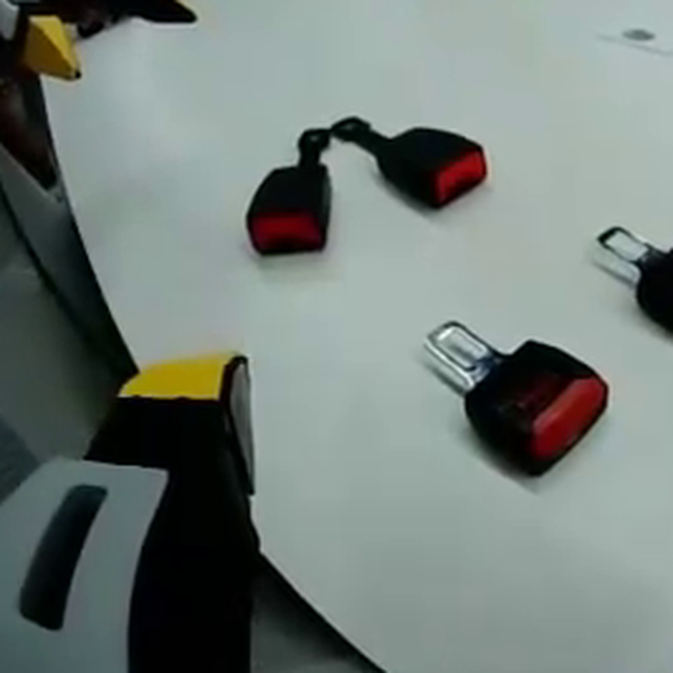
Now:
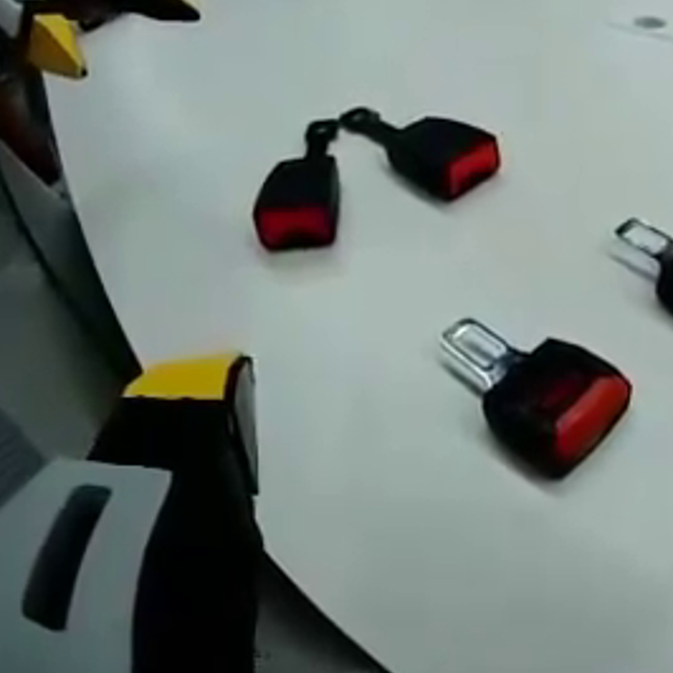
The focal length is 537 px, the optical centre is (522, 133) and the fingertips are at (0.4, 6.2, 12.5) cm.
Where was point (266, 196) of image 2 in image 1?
[259, 202]
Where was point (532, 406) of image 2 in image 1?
[509, 406]
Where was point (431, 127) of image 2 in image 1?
[420, 137]
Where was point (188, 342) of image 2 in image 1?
[184, 344]
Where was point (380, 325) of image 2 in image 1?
[369, 327]
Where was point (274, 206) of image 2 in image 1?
[266, 212]
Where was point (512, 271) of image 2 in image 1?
[497, 277]
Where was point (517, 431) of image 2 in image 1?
[497, 430]
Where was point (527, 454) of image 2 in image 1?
[507, 452]
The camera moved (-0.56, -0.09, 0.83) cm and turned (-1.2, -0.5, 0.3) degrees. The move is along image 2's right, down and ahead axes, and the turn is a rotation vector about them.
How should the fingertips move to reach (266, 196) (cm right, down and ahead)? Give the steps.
In image 1: (259, 202)
Lens distortion: too large to triangulate
Estimated depth ~ 30.6 cm
Right of the camera ~ -15.9 cm
Down from the camera ~ 3.9 cm
Offset = (right, down, depth) - fingertips = (-15.9, 3.9, 30.6) - (0.4, 6.2, 12.5) = (-16.3, -2.3, 18.1) cm
If I closed now, would that point be between the fingertips? no
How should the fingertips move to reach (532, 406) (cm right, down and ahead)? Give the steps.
In image 1: (509, 406)
Lens distortion: too large to triangulate
Estimated depth ~ 19.0 cm
Right of the camera ~ 0.4 cm
Down from the camera ~ 10.7 cm
Offset = (right, down, depth) - fingertips = (0.4, 10.7, 19.0) - (0.4, 6.2, 12.5) = (0.0, 4.5, 6.5) cm
If I closed now, would that point be between the fingertips? no
